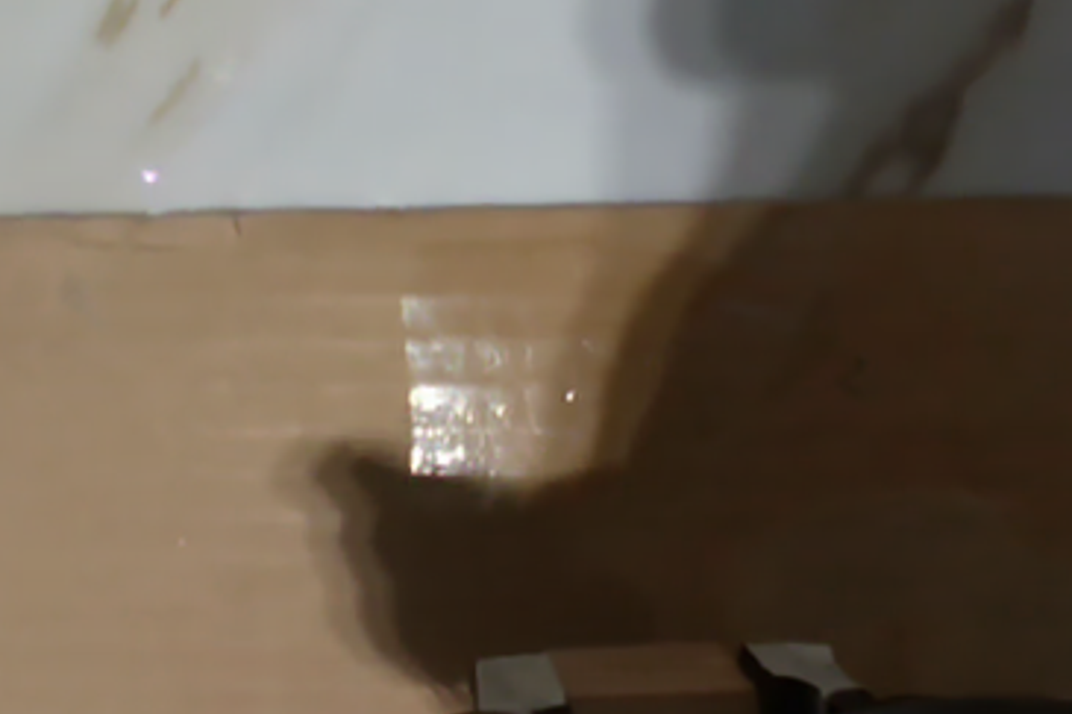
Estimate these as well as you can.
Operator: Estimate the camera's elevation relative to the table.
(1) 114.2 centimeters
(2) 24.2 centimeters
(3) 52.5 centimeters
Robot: (2)
